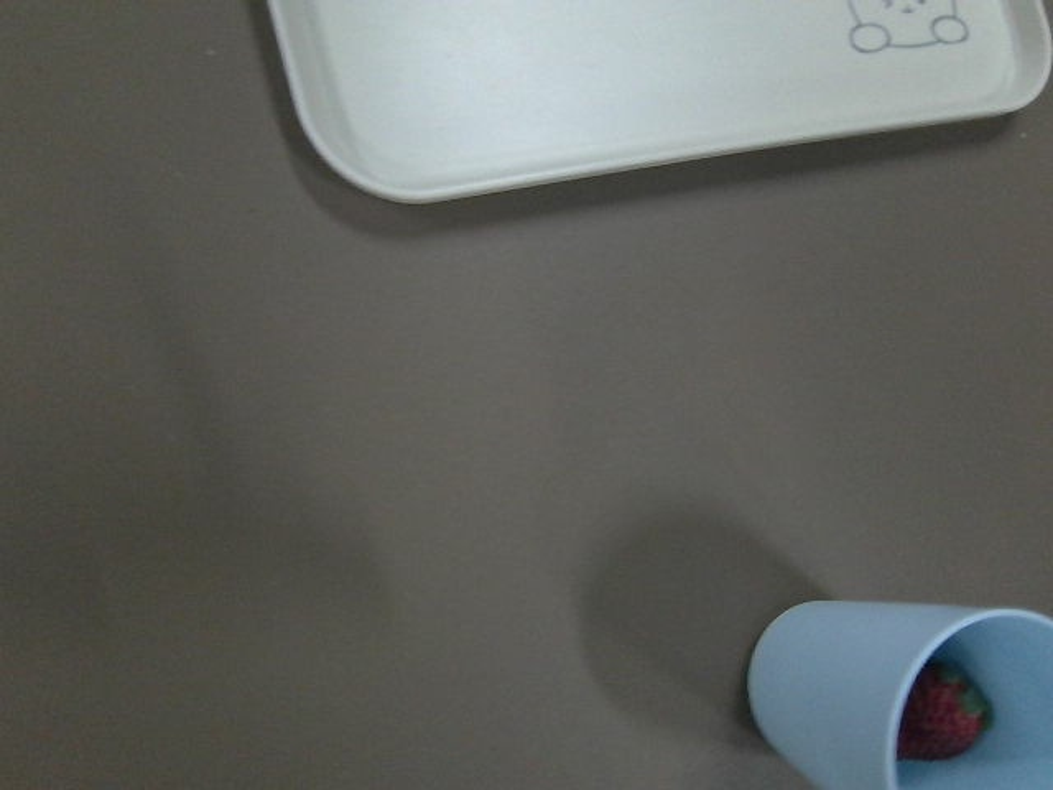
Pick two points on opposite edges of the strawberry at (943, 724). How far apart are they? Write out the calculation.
Actual span ≈ 2.9 cm
Edges: (934, 759), (960, 669)
Span in pixels = √((960 - 934)² + (759 - 669)²) = 94 px
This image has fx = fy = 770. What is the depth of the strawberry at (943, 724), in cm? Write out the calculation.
Distance = focal length × actual span / span in pixels = 770 × 2.9 / 94 = 23.8 cm
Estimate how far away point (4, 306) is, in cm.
22.0
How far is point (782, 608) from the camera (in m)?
0.271
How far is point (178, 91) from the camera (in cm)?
23.8
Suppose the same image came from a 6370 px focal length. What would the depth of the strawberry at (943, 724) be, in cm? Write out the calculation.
Distance = focal length × actual span / span in pixels = 6370 × 2.9 / 94 = 196.5 cm
